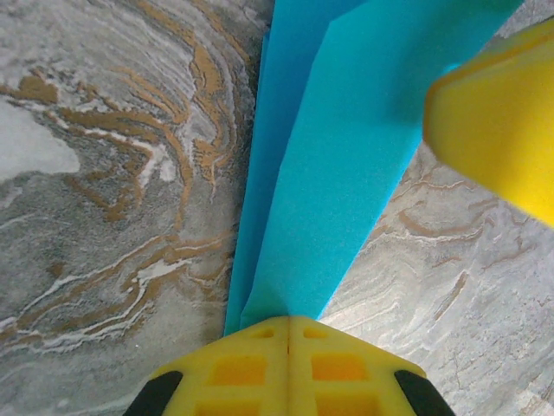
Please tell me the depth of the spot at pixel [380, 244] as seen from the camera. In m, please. 0.11 meters
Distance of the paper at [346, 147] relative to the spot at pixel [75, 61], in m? 0.06 meters
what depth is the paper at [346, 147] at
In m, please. 0.09 meters
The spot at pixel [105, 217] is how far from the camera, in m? 0.07 meters
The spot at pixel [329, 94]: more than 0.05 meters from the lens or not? yes
